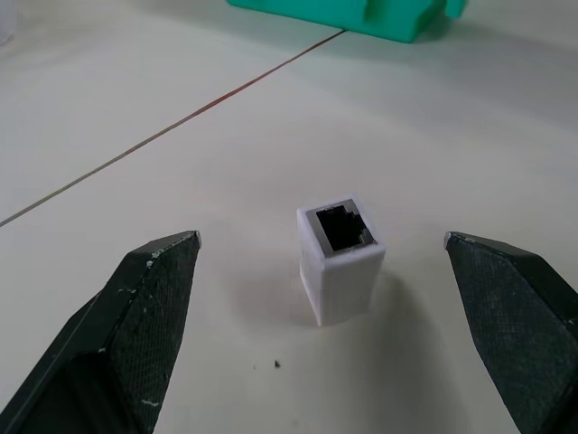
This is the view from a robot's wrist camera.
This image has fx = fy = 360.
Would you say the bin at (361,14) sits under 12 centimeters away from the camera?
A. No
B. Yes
A.
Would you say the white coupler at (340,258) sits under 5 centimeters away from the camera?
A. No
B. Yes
A.
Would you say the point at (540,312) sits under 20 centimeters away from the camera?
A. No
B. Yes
B.
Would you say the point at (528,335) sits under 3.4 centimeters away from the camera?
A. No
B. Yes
A.
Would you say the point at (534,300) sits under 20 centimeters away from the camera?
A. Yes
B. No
A.
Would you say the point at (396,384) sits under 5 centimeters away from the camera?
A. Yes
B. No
B.
